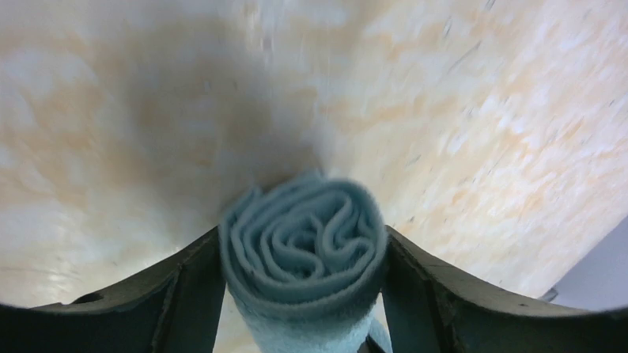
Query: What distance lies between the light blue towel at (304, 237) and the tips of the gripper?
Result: 1.6 centimetres
